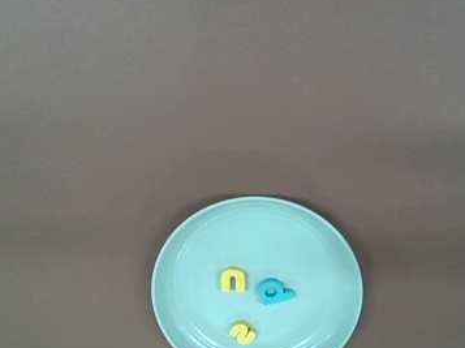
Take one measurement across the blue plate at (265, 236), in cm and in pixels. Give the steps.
Actual size ≈ 19.9 cm
Opposite edges: (151, 291), (362, 291)
Size in pixels = 362 - 151 = 211 px
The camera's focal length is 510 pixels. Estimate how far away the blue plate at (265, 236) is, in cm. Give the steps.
Distance = focal length · actual size / size in pixels = 510 · 19.9 / 211 = 48.1 cm
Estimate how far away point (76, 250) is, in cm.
49.4
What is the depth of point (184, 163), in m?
0.458
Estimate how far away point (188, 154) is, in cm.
45.5
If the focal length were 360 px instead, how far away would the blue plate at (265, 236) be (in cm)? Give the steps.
Distance = focal length · actual size / size in pixels = 360 · 19.9 / 211 = 34.0 cm
